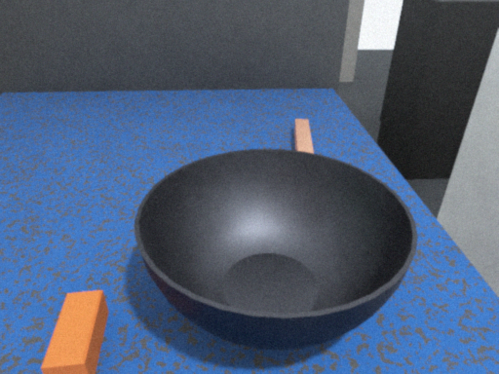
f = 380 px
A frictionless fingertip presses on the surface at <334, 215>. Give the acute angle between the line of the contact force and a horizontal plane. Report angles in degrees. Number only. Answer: 30
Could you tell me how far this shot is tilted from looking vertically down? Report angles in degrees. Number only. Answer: 58
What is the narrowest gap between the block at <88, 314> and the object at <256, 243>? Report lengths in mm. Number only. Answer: 45
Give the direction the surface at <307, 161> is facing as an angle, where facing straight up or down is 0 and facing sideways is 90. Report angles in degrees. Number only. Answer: 83
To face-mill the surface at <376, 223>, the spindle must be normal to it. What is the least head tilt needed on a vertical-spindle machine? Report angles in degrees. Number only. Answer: 71
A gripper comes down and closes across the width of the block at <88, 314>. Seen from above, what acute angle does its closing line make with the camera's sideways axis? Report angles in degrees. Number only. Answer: 8
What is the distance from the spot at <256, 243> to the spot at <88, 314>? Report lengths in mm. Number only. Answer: 155
